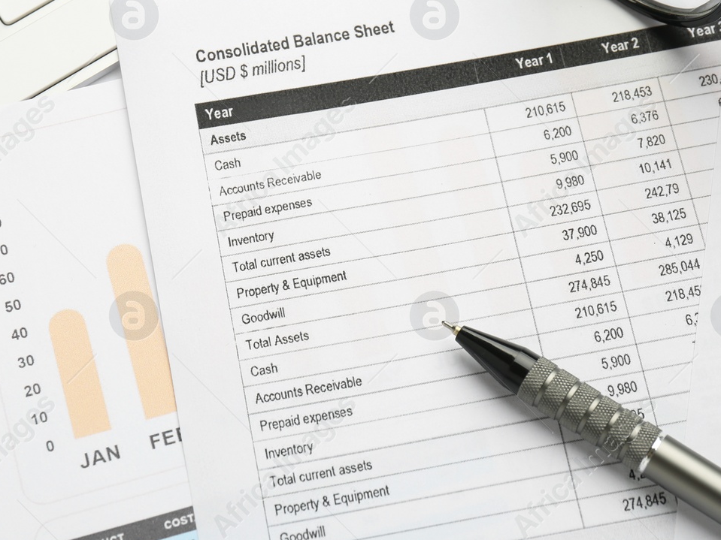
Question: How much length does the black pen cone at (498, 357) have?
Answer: Approx. 1.7 cm.

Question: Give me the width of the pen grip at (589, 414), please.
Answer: Approx. 1.0 cm.

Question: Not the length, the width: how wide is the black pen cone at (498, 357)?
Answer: Approx. 0.8 cm.

